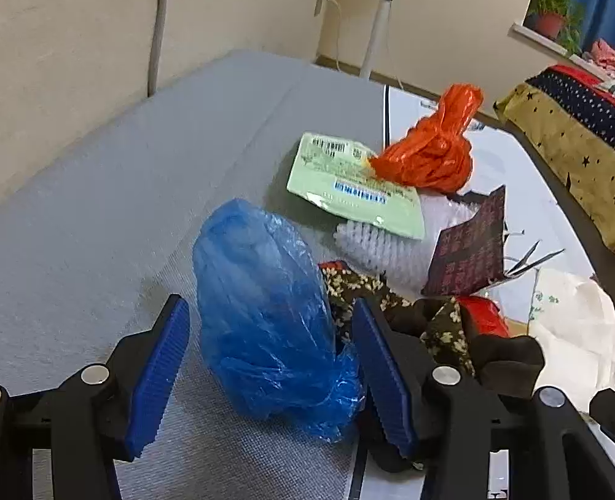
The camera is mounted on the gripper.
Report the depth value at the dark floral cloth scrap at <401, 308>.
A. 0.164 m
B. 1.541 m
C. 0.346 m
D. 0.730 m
A. 0.164 m
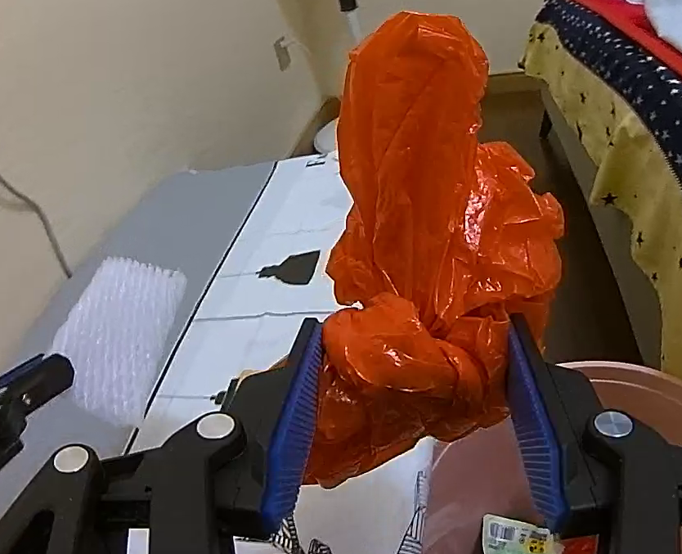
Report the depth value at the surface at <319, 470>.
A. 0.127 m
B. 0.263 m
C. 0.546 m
A. 0.127 m
